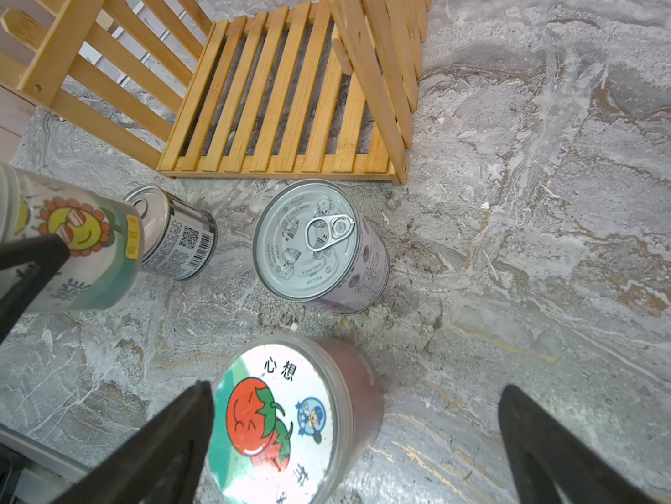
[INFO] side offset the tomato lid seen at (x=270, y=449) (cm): left by 4
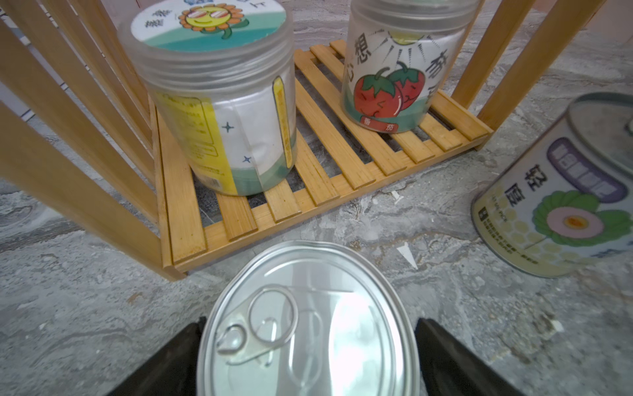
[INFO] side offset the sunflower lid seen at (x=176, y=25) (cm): left by 6
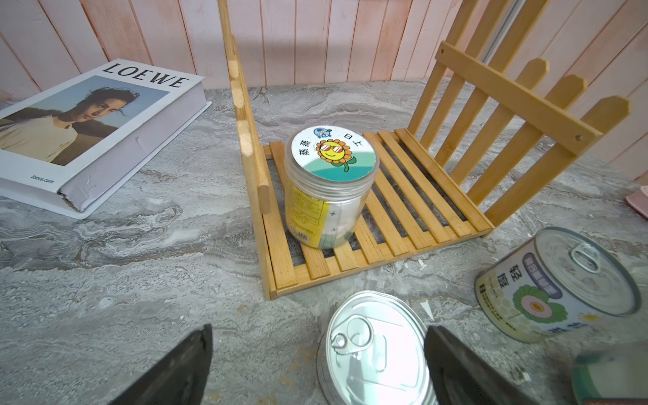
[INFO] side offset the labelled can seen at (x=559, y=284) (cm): right by 18
